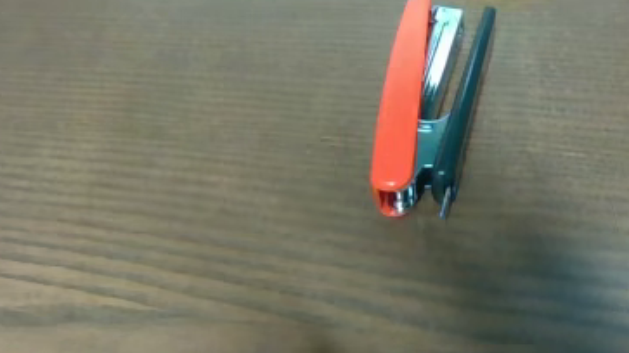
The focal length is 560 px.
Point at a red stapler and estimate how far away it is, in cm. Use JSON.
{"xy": [421, 135], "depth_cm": 20.6}
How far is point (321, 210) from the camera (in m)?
0.218
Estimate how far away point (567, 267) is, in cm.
19.6
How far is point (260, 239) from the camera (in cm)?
21.4
